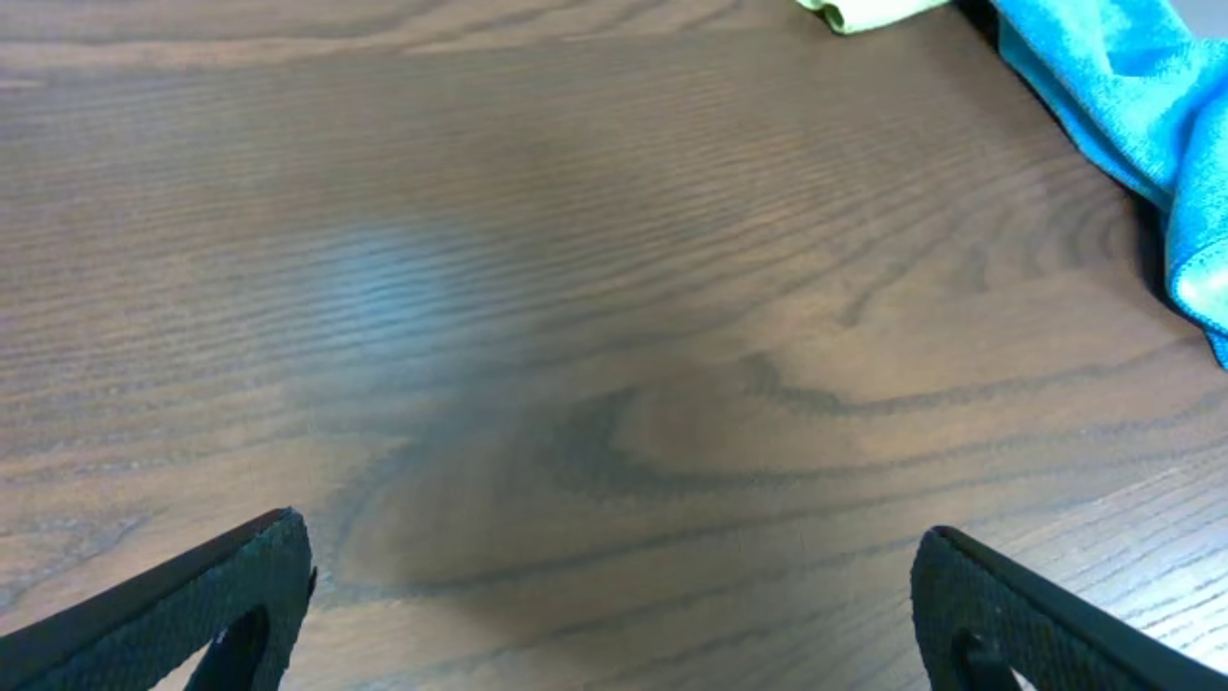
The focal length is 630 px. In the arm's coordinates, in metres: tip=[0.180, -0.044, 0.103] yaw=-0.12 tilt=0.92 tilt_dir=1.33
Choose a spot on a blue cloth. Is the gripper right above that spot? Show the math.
Blue cloth: pixel (1133, 114)
Spot straight below the gripper: (552, 621)
Gap right in the image ~ 0.282 m
Gap up in the image ~ 0.240 m
Image right, in the arm's axes = (cos(yaw), sin(yaw)) = (cos(-0.12), sin(-0.12)) = (0.993, -0.120)
Image up, in the arm's axes = (-sin(yaw), cos(yaw)) = (0.120, 0.993)
Move = gap right * image right + gap up * image up = 0.282 * (0.993, -0.120) + 0.240 * (0.120, 0.993) = (0.309, 0.204) m
Goal = tip + move = (0.180, -0.044) + (0.309, 0.204) = (0.489, 0.160) m
Length of the move = sqrt(0.309**2 + 0.204**2) = 0.370 m
Lined up (within 0.02 m)? 0.370 >= 0.02, so no
